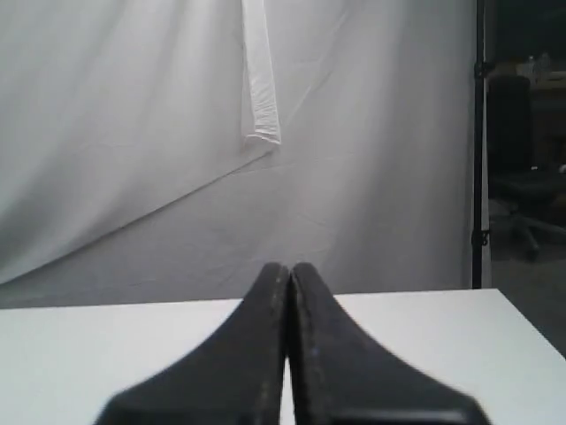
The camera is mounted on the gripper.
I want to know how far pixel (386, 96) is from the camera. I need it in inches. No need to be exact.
44 inches
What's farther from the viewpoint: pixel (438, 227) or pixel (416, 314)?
pixel (438, 227)
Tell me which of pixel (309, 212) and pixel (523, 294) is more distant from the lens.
pixel (523, 294)
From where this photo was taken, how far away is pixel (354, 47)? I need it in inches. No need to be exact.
43 inches
